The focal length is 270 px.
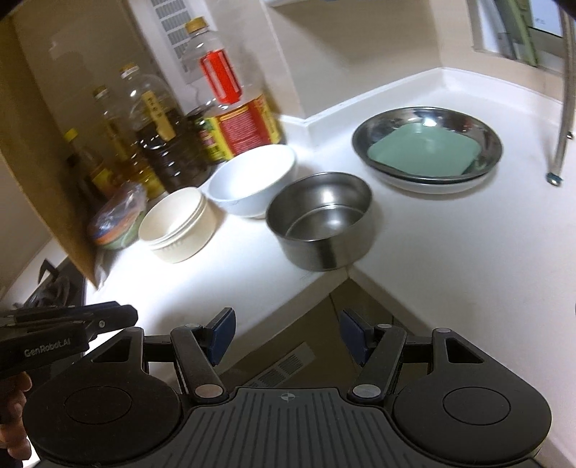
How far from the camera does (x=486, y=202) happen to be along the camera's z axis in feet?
0.877

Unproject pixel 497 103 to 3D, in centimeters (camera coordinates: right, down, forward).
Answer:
(49.8, -35.1, 43.2)

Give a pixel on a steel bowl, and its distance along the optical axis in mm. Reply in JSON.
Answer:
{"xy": [321, 220], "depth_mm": 331}

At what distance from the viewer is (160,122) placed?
0.399 meters

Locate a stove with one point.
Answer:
[54, 285]

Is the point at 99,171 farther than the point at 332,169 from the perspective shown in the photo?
Yes

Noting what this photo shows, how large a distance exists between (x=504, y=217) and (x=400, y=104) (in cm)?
37.5

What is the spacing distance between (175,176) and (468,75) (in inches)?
28.93

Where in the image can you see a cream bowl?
(177, 224)

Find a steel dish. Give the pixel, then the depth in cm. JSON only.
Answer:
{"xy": [364, 134], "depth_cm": 36.7}

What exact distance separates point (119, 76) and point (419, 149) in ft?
1.942

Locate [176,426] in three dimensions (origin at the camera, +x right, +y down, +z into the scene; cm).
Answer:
(-2.3, 3.6, 4.4)

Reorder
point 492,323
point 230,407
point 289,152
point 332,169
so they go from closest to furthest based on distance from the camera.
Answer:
point 230,407 → point 492,323 → point 289,152 → point 332,169

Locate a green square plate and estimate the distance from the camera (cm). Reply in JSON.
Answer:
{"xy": [423, 151], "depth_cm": 35.0}

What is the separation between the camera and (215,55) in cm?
32.5

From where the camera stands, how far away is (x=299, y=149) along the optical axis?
18.71 inches

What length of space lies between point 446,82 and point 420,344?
29.60 inches

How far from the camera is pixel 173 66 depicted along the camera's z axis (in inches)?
17.24

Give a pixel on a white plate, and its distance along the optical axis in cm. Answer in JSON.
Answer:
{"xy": [424, 188], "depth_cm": 27.4}

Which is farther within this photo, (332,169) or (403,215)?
(332,169)

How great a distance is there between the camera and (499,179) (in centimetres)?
28.5

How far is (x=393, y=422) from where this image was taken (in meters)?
0.046

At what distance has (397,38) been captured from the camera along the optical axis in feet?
1.357
